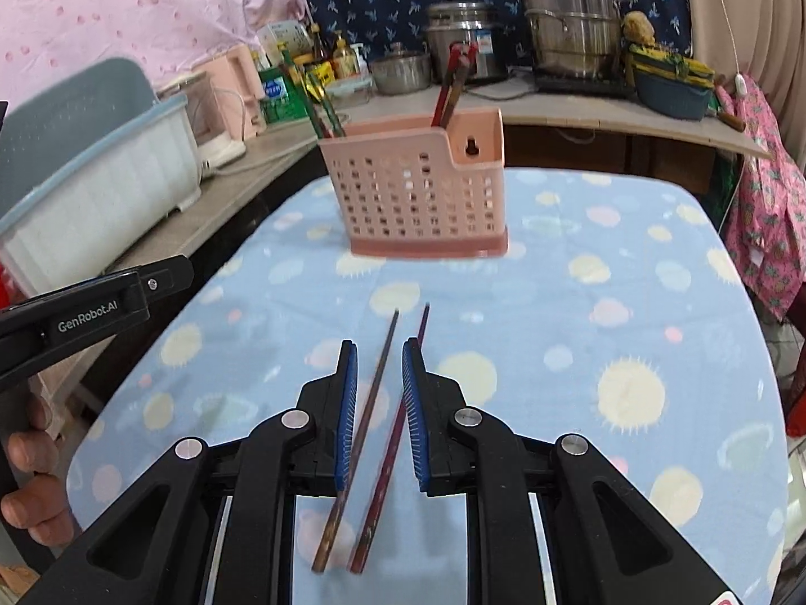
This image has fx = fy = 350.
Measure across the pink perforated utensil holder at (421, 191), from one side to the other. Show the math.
True size ≈ 15.8 cm
Edge pixels: (409, 115), (418, 257)
Size in pixels = √((418 − 409)² + (257 − 115)²) = 142 px
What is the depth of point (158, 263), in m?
0.154
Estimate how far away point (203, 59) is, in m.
0.774
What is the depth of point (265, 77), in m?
0.784
